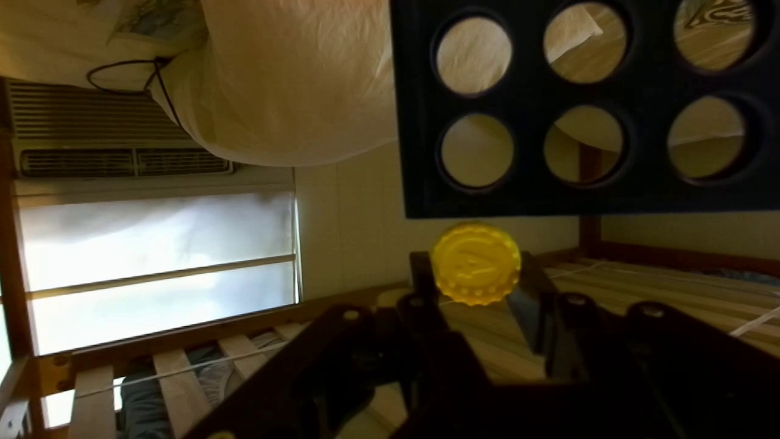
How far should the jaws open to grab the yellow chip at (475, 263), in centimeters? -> It measures about 3.1 cm.
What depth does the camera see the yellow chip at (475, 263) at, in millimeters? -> Somewhere near 157 mm.
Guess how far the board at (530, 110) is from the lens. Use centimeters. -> I'd say 14.0 cm.
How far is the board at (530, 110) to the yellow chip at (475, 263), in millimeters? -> They're about 54 mm apart.
